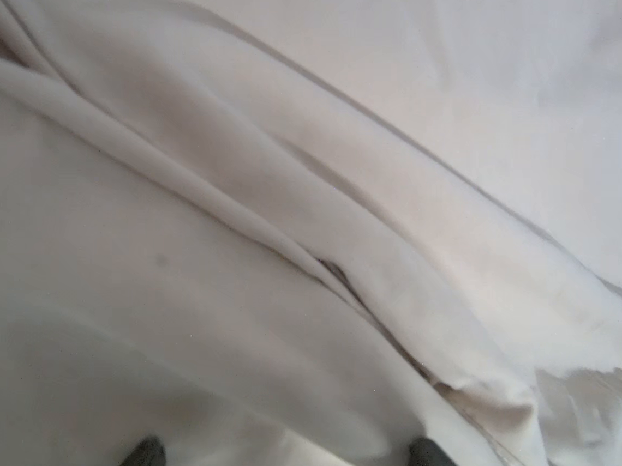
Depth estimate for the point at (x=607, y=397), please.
20.2 cm

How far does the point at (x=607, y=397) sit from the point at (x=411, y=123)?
17.9 cm

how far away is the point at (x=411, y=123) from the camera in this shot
13.8 cm

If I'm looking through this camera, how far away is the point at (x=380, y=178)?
13.1 cm

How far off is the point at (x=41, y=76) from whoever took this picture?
7.9 cm

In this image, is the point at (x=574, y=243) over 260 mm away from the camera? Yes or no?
No

